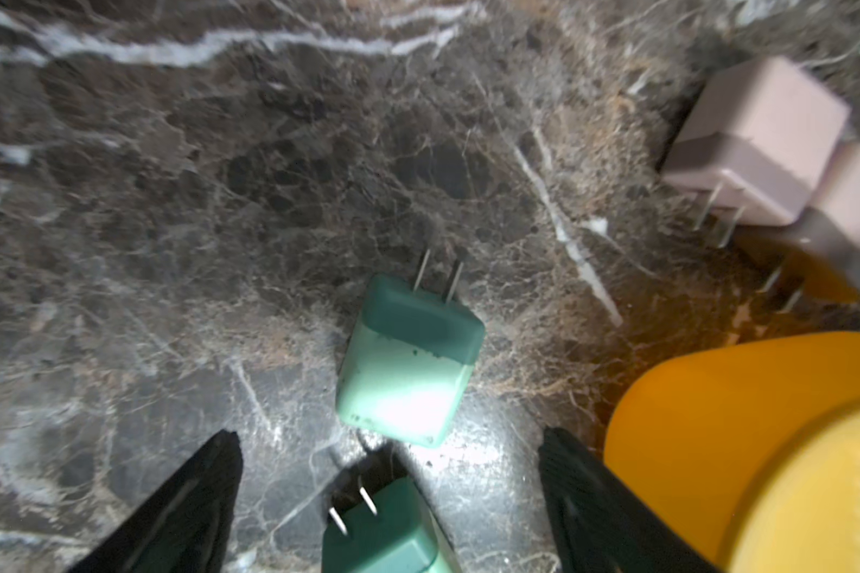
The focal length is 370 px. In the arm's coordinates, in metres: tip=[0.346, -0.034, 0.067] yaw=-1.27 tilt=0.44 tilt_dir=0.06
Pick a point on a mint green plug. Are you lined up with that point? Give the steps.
Mint green plug: pixel (417, 336)
Spot straight below the gripper: (379, 402)
Error right in the image ≈ 0.013 m
Error up in the image ≈ 0.020 m
Image right, in the arm's axes = (cos(yaw), sin(yaw)) = (cos(-1.27), sin(-1.27)) = (0.296, -0.955)
Image up, in the arm's axes = (-sin(yaw), cos(yaw)) = (0.955, 0.296)
Move = error right × image right + error up × image up = 0.013 × (0.296, -0.955) + 0.020 × (0.955, 0.296) = (0.023, -0.006) m
Goal = tip + move = (0.346, -0.034) + (0.023, -0.006) = (0.369, -0.040) m
Distance to move = √(0.023² + (-0.006)²) = 0.024 m
Lined up (within 0.02 m)? 0.024 ≥ 0.02, so no
